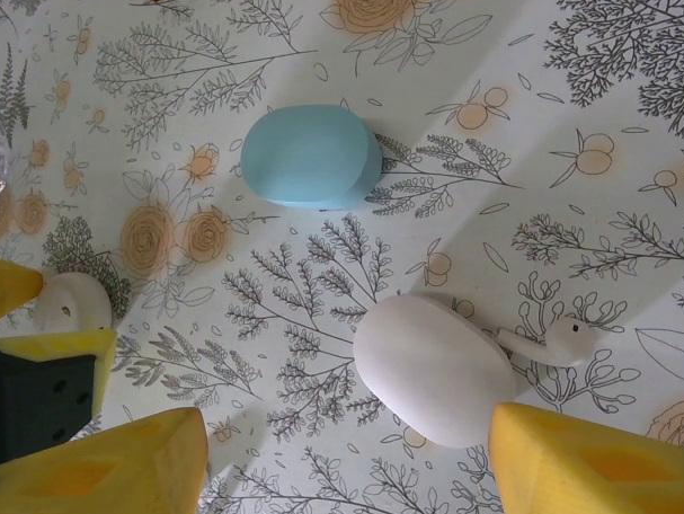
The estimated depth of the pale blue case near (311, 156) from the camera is 17 cm.
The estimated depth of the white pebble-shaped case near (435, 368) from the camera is 14 cm.
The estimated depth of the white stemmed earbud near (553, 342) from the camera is 15 cm.
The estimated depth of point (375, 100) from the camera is 19 cm.
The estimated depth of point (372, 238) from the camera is 19 cm.
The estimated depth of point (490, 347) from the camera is 15 cm.
